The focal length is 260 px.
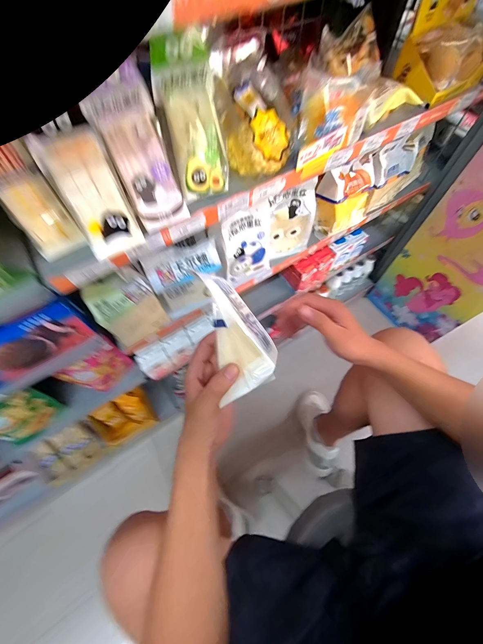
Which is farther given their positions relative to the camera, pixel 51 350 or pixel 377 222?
pixel 377 222

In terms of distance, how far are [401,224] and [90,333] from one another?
1105 mm

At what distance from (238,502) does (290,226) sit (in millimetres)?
875

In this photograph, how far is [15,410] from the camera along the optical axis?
51.4 cm

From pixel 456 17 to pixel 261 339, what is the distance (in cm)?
77.4

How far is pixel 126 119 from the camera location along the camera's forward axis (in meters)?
0.297

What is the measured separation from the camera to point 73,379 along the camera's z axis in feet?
1.815

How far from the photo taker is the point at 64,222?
1.078 ft

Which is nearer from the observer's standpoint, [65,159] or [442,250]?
[65,159]

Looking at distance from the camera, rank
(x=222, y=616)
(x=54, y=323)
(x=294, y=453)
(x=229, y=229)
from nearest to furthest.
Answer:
(x=222, y=616), (x=54, y=323), (x=229, y=229), (x=294, y=453)

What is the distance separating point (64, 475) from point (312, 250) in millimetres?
928

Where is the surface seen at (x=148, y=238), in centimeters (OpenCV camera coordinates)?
(-12.4, -11.1, 34.7)

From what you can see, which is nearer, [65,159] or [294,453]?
[65,159]

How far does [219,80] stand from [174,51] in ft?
0.296

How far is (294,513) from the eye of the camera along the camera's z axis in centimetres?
75.0

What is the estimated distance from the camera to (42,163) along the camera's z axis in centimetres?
28.8

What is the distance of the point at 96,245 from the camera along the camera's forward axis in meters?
0.302

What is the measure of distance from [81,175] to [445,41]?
64.2 cm

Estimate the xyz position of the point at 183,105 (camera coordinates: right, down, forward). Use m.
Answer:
(-0.070, -0.262, 0.316)

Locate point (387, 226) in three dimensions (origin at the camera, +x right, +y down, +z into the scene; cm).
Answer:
(58.6, -38.1, 104.6)

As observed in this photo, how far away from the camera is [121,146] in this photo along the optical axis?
0.306 m

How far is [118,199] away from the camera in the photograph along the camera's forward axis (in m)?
0.307

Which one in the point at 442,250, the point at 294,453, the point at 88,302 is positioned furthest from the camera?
the point at 294,453
